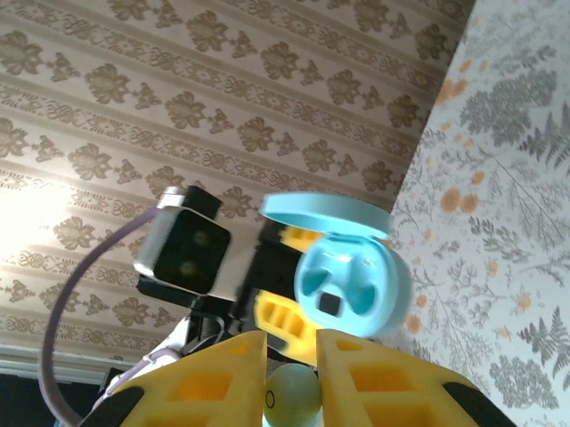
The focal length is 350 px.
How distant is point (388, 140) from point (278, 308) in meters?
0.622

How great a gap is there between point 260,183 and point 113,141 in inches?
11.05

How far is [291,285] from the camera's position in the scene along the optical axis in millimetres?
219

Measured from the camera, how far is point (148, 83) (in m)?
0.612

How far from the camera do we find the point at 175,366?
7.0cm

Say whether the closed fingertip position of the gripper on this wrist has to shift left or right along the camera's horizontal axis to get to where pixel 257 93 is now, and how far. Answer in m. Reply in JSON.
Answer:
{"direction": "left", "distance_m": 0.057}

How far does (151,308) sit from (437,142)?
650 millimetres

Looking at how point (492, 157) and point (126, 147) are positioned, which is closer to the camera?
point (492, 157)

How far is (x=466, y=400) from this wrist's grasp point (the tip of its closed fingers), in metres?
0.046

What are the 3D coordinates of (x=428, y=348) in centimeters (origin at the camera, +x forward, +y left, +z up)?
(49.9, -20.4, -19.6)

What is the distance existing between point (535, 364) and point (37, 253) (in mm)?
796

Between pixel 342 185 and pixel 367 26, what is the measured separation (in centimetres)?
31.0

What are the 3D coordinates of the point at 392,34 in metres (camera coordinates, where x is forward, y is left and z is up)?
(0.670, -0.203, 0.348)

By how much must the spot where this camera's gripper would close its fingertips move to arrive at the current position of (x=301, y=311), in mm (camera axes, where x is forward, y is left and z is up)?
(73, -5, -12)

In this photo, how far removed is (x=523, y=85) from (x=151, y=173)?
61.4 cm

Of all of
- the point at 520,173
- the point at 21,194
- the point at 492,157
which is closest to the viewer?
the point at 520,173

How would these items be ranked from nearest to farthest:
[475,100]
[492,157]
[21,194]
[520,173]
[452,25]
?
[520,173] < [492,157] < [475,100] < [21,194] < [452,25]

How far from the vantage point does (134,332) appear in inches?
29.04

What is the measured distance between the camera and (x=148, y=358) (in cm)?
36.9

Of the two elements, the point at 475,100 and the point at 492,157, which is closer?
the point at 492,157

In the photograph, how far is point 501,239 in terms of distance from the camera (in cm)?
43.3

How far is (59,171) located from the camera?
2.045 ft

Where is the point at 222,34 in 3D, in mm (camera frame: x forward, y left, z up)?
(613, 116, 318)

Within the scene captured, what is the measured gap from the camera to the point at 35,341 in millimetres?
700

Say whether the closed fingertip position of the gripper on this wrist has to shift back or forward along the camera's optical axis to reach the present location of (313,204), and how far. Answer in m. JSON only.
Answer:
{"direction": "forward", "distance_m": 0.029}

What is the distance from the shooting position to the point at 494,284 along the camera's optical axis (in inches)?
16.74

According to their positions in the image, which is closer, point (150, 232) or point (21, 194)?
point (150, 232)
